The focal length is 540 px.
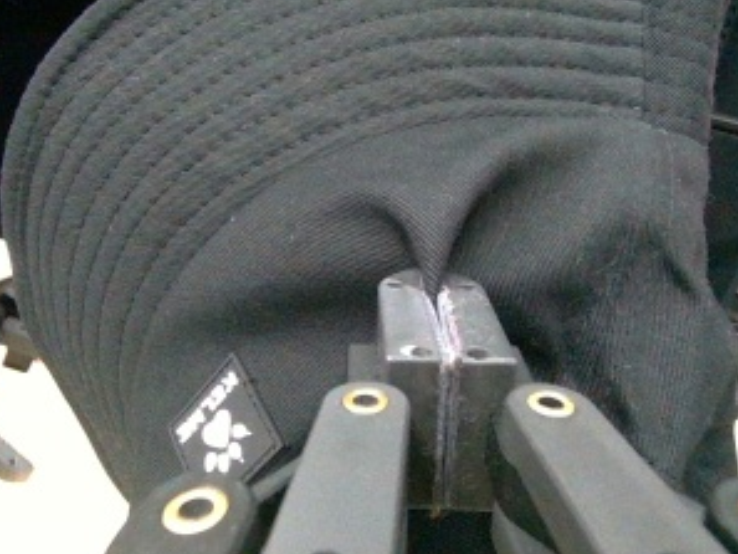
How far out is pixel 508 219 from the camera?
102mm

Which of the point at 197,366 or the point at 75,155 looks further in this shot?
the point at 75,155

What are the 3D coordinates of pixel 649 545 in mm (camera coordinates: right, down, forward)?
(26, 25, 49)

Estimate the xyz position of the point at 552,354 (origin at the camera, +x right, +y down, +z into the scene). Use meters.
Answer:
(0.034, 0.014, 0.100)

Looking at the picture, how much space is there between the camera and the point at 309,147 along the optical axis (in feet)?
0.367

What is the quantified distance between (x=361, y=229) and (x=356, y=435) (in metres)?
0.046

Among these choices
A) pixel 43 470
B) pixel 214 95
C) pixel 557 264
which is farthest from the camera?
pixel 43 470

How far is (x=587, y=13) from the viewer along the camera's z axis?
113 mm

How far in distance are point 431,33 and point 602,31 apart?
0.037 meters

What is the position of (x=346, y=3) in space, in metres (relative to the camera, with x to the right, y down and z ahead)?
(-0.005, -0.059, 0.116)

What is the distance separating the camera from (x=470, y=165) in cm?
9.8

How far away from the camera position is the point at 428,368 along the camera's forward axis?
0.076m

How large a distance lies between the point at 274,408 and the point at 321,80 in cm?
6.7

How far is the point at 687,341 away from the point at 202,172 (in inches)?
4.12

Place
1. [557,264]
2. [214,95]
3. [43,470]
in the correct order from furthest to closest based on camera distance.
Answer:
[43,470], [214,95], [557,264]

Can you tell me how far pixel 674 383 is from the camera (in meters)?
0.100

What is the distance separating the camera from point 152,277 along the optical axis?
0.130 meters

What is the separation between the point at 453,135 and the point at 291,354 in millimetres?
53

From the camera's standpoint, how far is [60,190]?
0.145 m

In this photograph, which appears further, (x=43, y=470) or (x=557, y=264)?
(x=43, y=470)

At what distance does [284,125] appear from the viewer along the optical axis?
0.113m

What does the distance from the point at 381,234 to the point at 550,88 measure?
4.7 centimetres
